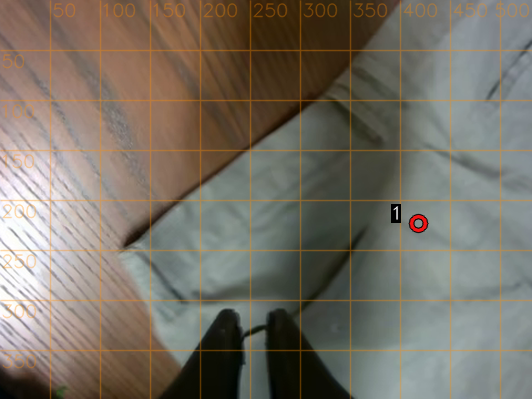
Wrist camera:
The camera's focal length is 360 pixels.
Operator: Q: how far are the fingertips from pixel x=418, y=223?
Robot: ~24.0 cm
